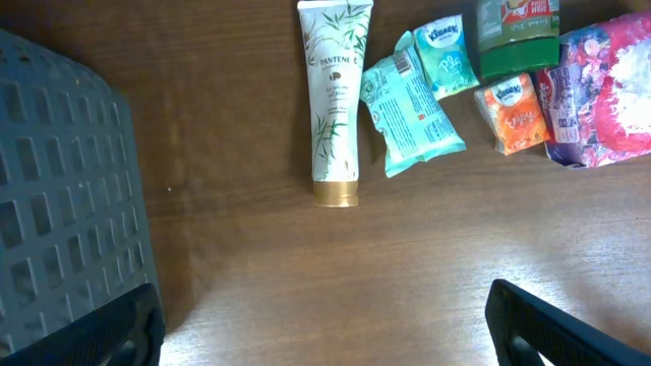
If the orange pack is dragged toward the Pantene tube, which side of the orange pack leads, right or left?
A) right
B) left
B

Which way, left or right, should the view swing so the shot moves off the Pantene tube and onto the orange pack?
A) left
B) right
B

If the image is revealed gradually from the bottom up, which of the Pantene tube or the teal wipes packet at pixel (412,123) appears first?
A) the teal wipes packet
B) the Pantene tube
A

